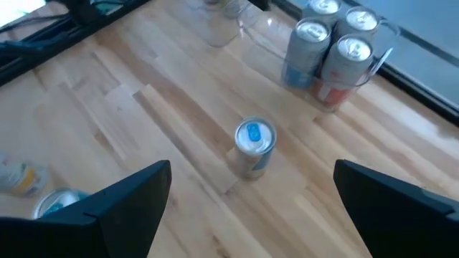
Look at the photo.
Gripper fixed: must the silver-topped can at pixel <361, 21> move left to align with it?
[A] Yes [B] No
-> [A] Yes
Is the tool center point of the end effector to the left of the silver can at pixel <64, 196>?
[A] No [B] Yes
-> [A] No
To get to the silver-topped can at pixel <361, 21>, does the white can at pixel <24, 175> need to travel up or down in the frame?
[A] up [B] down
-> [A] up
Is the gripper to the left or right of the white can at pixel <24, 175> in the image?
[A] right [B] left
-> [A] right
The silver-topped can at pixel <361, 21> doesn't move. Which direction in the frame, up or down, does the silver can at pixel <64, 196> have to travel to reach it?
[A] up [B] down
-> [A] up
